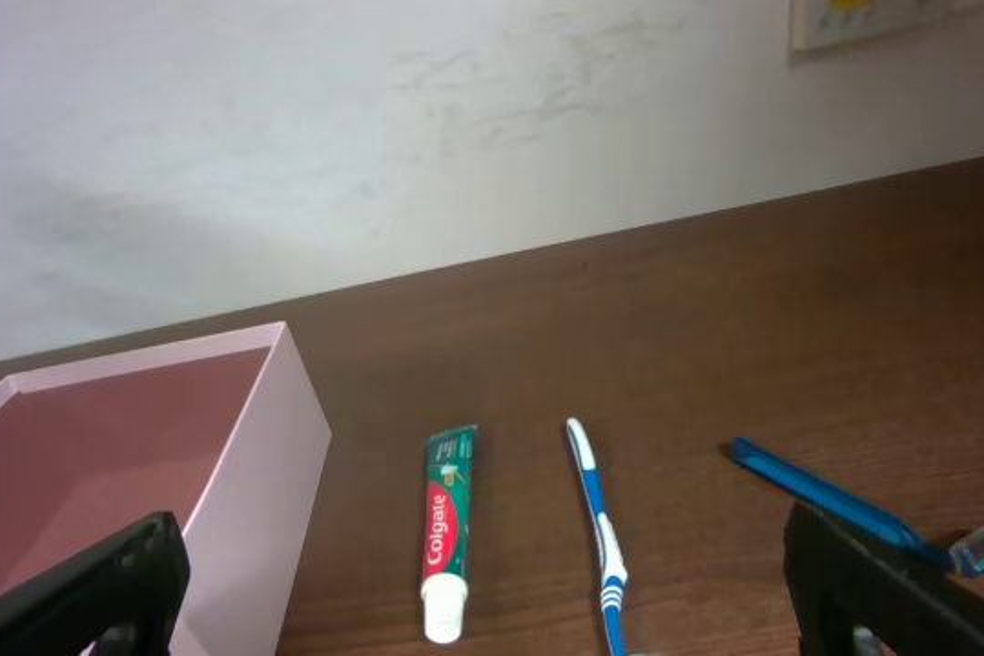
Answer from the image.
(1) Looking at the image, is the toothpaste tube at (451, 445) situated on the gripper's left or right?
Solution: left
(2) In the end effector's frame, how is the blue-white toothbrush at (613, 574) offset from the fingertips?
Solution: 6.3 centimetres right, 13.6 centimetres down and 11.9 centimetres forward
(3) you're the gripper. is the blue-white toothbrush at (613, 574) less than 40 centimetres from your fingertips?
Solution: yep
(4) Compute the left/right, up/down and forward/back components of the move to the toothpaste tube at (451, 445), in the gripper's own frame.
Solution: 1.2 centimetres left, 14.3 centimetres down and 22.4 centimetres forward
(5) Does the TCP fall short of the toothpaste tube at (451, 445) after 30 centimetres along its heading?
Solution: nope
